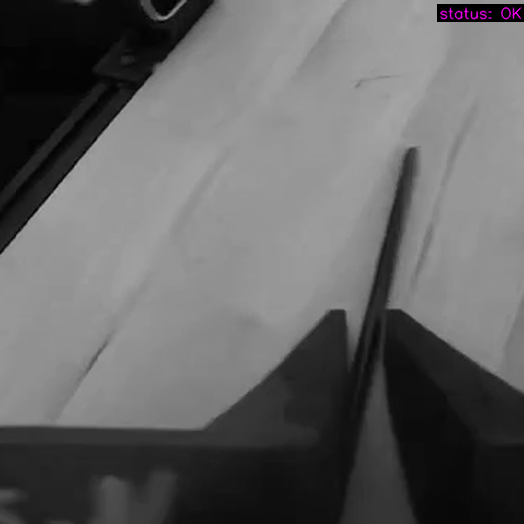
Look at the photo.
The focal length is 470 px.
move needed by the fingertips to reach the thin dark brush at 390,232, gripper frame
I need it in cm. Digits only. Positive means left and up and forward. -0.3, 2.8, -0.3
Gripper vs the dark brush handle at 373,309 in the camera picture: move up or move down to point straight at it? up
